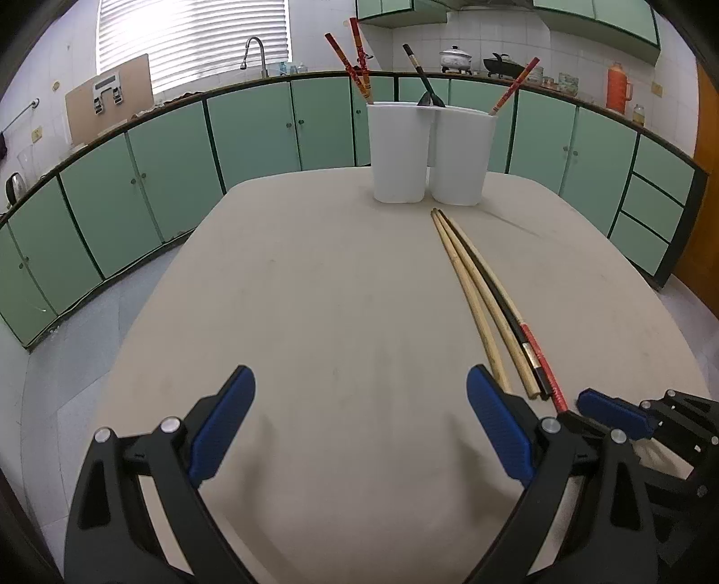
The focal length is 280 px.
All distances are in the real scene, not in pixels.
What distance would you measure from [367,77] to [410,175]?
0.13 meters

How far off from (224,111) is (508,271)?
4.989 ft

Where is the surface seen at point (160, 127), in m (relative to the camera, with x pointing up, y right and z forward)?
(0.825, -0.990, 0.889)

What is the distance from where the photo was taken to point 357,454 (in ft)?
0.40

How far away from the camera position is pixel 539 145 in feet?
3.76

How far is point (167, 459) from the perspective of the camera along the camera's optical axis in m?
0.05

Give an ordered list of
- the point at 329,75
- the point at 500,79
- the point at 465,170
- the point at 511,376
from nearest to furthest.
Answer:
the point at 511,376
the point at 465,170
the point at 500,79
the point at 329,75

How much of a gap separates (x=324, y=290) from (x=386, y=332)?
0.06m

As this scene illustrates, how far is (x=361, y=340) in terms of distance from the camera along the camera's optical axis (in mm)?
176

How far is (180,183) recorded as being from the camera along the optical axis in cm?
113.8

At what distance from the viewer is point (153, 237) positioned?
3.835 feet

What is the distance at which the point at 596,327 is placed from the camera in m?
0.17

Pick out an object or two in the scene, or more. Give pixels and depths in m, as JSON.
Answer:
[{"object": "beige table", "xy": [315, 314], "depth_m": 0.195}, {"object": "holders", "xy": [431, 152], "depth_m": 0.283}]

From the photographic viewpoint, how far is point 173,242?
1275 mm

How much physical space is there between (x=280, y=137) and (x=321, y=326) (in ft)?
5.09

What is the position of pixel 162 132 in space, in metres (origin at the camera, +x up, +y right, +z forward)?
(0.804, -0.985, 0.915)

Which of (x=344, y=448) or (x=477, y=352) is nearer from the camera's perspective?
(x=344, y=448)

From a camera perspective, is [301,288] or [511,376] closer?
[511,376]
